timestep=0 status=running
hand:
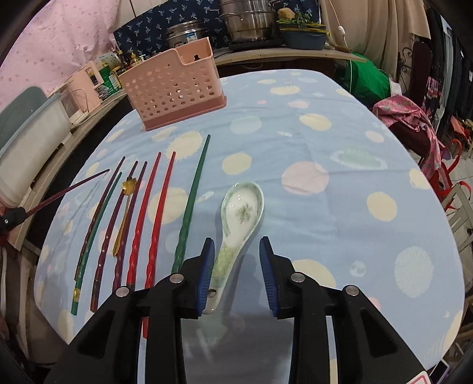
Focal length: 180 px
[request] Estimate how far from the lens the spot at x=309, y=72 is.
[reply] 41.5 cm
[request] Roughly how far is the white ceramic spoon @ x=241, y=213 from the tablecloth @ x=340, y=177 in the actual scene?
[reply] 10.8 cm
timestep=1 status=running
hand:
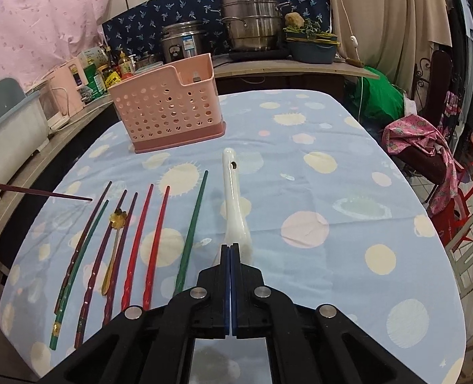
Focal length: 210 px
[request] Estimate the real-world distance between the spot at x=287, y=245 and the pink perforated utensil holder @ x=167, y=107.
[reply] 28.3 cm
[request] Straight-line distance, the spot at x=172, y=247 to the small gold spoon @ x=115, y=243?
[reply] 8.3 cm
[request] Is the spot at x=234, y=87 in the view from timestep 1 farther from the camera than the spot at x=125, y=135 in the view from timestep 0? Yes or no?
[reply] yes
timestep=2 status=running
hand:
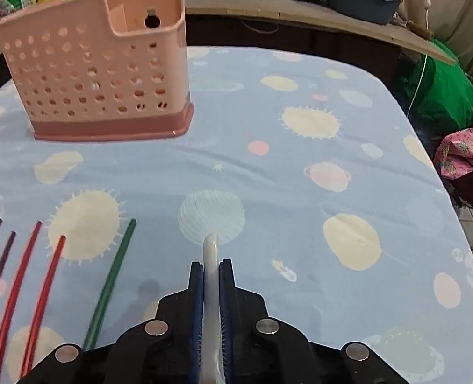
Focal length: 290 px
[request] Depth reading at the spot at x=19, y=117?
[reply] 30.4 cm
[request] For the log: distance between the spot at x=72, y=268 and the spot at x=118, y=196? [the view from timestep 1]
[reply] 13.4 cm
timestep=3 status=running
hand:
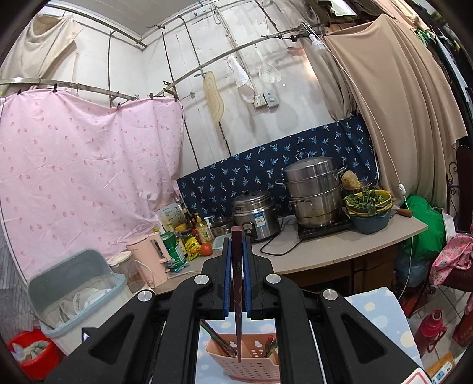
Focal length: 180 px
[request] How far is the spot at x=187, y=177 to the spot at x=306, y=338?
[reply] 141.3 cm
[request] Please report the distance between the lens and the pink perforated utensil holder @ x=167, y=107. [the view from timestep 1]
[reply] 31.5 cm
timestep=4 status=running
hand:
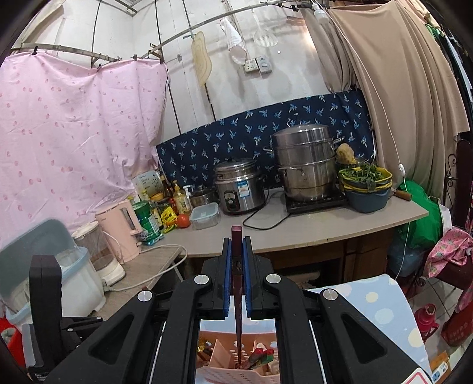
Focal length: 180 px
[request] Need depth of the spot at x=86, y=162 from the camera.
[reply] 64.5 cm
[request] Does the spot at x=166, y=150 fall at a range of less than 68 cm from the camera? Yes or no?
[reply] no
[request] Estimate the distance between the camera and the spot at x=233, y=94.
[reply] 109.9 cm
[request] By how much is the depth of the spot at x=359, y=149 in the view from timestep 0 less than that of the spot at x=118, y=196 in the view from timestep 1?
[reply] 10.3 cm
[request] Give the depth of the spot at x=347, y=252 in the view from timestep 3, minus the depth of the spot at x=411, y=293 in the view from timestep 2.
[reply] 45.2 cm
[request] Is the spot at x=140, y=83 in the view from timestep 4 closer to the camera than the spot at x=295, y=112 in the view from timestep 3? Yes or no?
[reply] yes
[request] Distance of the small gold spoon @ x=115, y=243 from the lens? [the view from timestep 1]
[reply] 22.2 cm
